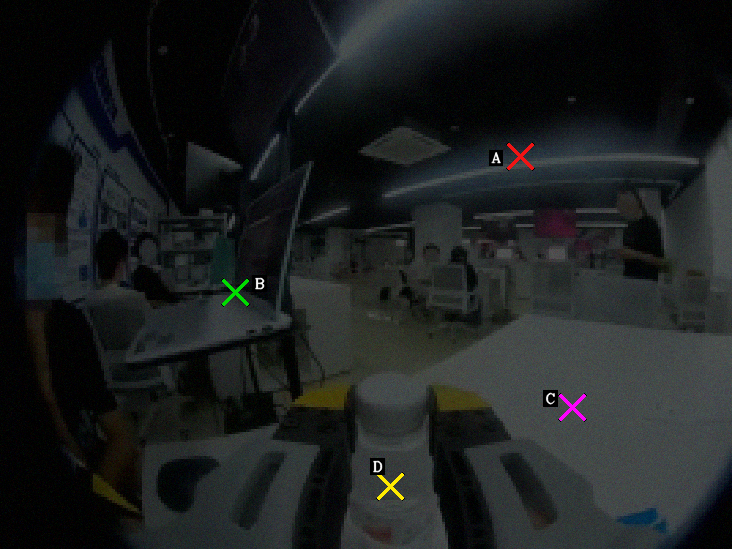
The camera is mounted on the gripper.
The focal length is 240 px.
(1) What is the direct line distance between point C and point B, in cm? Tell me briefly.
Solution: I get 75.4 cm.
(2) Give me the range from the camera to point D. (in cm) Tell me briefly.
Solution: 18.7 cm or so.
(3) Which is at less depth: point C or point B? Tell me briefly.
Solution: point C
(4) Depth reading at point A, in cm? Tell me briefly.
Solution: Roughly 316.3 cm.
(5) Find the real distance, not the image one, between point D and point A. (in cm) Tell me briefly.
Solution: About 427.5 cm, straight-line.
